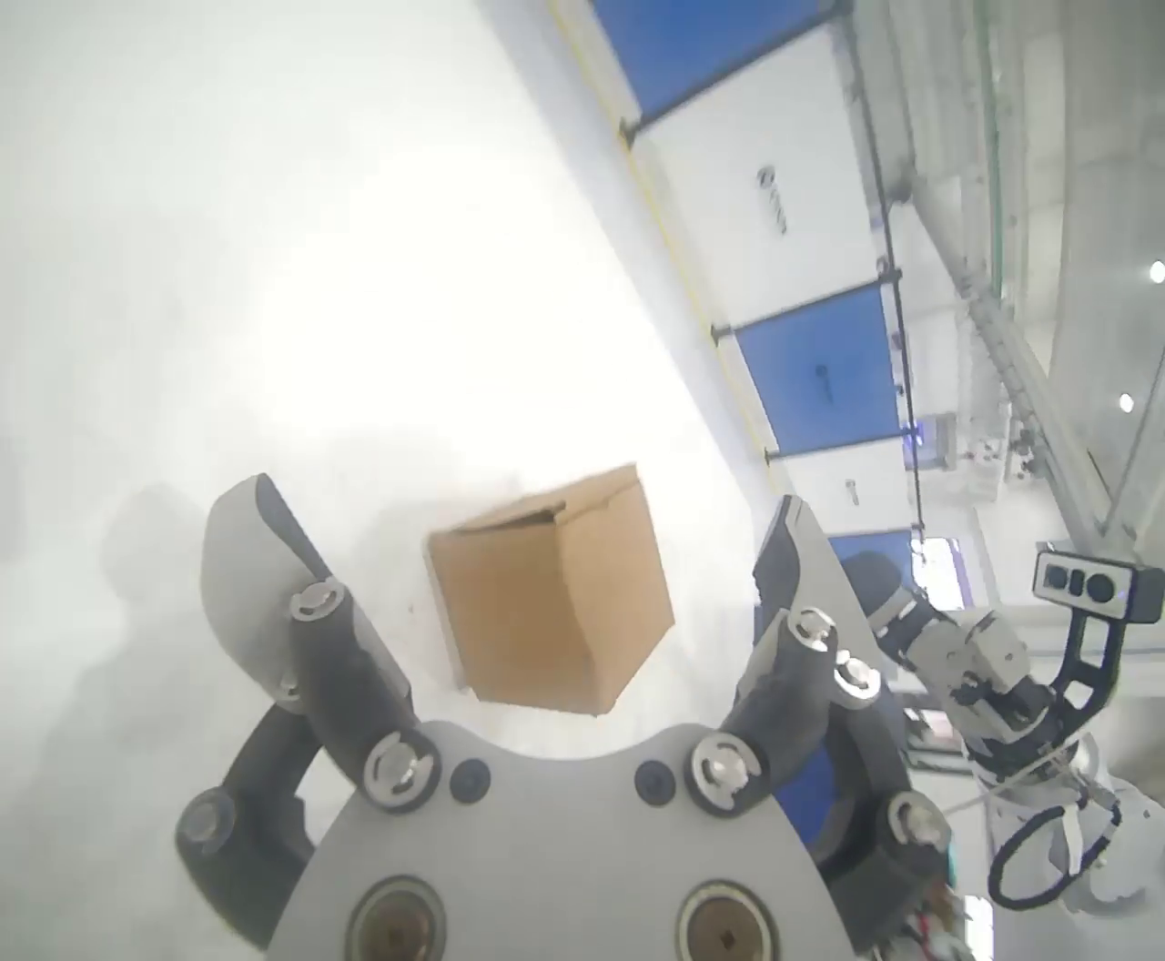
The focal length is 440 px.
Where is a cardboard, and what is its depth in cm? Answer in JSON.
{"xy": [552, 585], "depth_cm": 17.1}
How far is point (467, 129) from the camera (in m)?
0.28
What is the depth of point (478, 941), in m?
0.04
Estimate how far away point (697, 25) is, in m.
1.99
